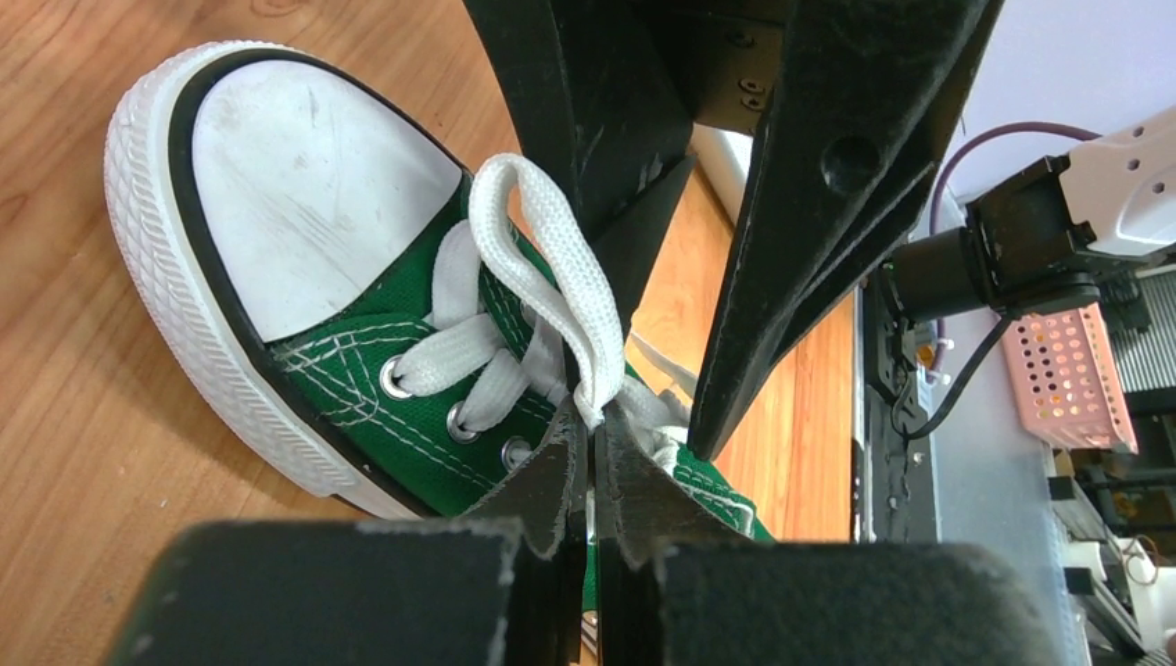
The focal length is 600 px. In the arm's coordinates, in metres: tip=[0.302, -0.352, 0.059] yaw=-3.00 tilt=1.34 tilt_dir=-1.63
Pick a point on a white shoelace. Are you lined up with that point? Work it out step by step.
White shoelace: pixel (577, 319)
Going straight down, the gripper lands at: (593, 409)
Error right in the image ≈ -0.025 m
Error up in the image ≈ 0.009 m
Image right, in the arm's axes = (cos(yaw), sin(yaw)) = (cos(-3.00), sin(-3.00)) = (-0.990, -0.141)
Image up, in the arm's axes = (-sin(yaw), cos(yaw)) = (0.141, -0.990)
Move = error right * image right + error up * image up = -0.025 * (-0.990, -0.141) + 0.009 * (0.141, -0.990) = (0.026, -0.005) m
Target = tip + move = (0.302, -0.352) + (0.026, -0.005) = (0.328, -0.357) m
Length of the move = sqrt(0.026^2 + (-0.005)^2) = 0.026 m
Lined up (within 0.02 m)? 0.026 >= 0.02, so no
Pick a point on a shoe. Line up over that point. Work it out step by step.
Shoe: pixel (365, 318)
Going straight down, the gripper lands at: (593, 409)
Error right in the image ≈ -0.056 m
Error up in the image ≈ 0.010 m
Image right, in the arm's axes = (cos(yaw), sin(yaw)) = (cos(-3.00), sin(-3.00)) = (-0.990, -0.141)
Image up, in the arm's axes = (-sin(yaw), cos(yaw)) = (0.141, -0.990)
Move = error right * image right + error up * image up = -0.056 * (-0.990, -0.141) + 0.010 * (0.141, -0.990) = (0.057, -0.002) m
Target = tip + move = (0.302, -0.352) + (0.057, -0.002) = (0.359, -0.354) m
Length of the move = sqrt(0.057^2 + (-0.002)^2) = 0.057 m
Already lined up (within 0.02 m)? 0.057 >= 0.02, so no
